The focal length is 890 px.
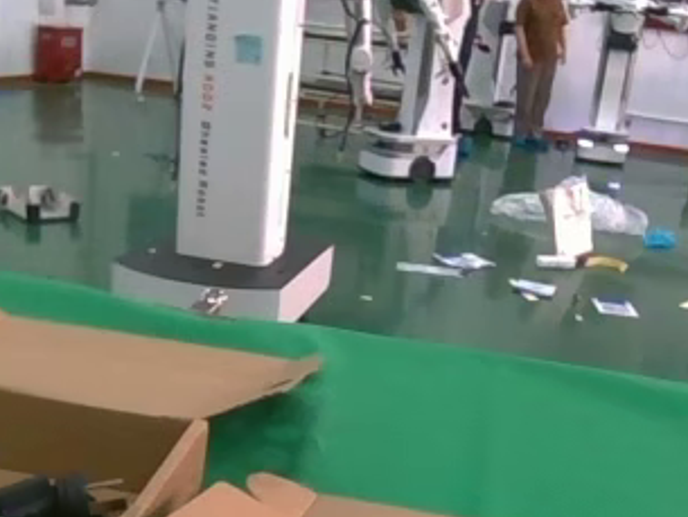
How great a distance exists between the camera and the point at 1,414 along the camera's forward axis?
505 millimetres

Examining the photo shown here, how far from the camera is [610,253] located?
438.5 cm

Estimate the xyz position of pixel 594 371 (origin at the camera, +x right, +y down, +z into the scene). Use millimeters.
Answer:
(212, 96, 736)

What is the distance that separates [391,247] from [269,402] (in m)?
3.485

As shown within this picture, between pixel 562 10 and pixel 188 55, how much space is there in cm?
423.0

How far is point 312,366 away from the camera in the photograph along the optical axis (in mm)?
641

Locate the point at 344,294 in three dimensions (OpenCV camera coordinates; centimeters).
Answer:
(0.3, 14.2, 339.6)

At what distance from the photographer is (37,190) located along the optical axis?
4.164m

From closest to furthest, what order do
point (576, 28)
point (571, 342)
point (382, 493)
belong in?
point (382, 493)
point (571, 342)
point (576, 28)

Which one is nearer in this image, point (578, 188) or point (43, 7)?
point (578, 188)

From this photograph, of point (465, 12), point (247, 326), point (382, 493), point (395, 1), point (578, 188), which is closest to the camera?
point (382, 493)

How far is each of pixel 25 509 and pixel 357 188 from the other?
4.830 m

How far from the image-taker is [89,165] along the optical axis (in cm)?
513.2

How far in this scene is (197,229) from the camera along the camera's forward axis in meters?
2.666

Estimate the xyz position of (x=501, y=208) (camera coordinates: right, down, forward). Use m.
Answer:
(0.878, -0.269, 4.929)

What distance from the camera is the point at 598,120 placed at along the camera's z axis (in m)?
6.651

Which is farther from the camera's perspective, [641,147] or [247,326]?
[641,147]

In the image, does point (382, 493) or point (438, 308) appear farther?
point (438, 308)

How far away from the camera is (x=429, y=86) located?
5.564 meters

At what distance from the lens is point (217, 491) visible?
422 mm

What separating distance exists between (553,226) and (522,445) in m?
3.808

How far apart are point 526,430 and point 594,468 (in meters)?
0.063

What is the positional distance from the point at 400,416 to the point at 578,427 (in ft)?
0.432
